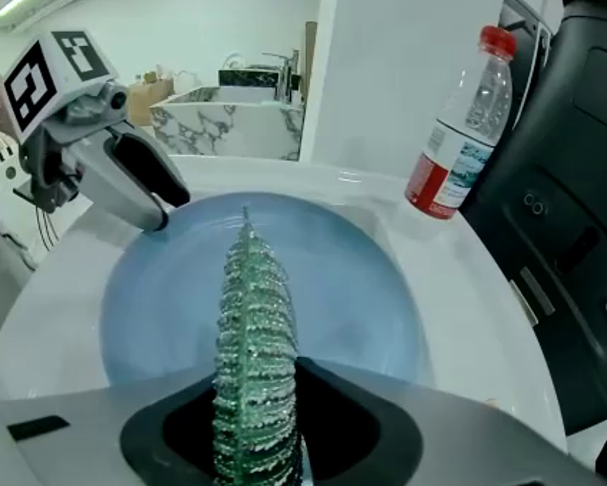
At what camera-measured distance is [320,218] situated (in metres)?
0.244

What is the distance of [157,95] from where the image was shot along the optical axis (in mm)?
2410

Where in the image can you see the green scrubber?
[253, 359]

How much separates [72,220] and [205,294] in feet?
0.642

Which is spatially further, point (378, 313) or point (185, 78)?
point (185, 78)

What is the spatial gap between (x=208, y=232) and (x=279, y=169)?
0.141 metres

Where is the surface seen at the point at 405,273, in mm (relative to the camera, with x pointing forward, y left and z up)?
(219, -107, -30)

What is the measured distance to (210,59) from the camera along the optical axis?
263.4 cm

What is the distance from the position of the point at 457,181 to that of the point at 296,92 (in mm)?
771

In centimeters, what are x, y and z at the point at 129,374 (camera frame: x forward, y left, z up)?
(10.5, 11.7, -9.1)

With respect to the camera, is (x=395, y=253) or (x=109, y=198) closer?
(x=109, y=198)

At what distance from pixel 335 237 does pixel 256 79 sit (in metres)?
1.377

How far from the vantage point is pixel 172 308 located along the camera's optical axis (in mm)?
152

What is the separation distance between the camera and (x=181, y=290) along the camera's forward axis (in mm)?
166

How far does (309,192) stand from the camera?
0.282 meters

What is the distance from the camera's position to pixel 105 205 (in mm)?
130

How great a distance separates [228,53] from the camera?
2.618 meters

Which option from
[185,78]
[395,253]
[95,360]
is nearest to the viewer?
[95,360]
